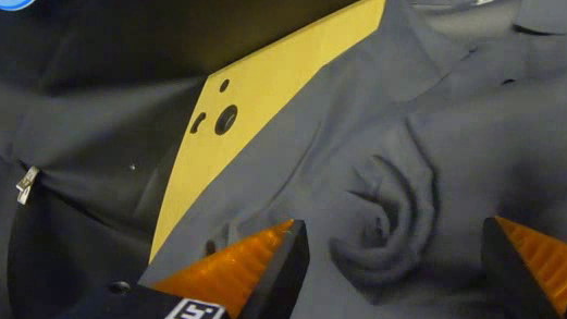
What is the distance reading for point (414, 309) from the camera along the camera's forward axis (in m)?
0.219

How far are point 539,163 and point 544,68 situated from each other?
88 millimetres

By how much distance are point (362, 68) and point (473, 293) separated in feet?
0.900

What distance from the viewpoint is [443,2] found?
300 mm

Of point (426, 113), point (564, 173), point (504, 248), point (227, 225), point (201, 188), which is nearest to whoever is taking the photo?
point (504, 248)

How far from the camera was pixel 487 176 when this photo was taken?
0.204 m

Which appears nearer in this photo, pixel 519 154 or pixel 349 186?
pixel 519 154

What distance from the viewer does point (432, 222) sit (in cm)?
22.5

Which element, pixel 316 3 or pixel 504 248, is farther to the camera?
pixel 316 3

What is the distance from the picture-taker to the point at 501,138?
7.79 inches

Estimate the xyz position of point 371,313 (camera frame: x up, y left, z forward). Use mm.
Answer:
(-137, -56, 241)

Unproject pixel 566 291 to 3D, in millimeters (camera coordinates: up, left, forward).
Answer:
(-52, -75, 72)

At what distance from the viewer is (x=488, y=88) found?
229 millimetres

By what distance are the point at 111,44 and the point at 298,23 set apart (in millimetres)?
316

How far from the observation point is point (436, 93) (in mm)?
270

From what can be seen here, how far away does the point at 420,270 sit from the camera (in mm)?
219

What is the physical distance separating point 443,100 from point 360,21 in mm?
202

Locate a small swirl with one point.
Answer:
(382, 222)
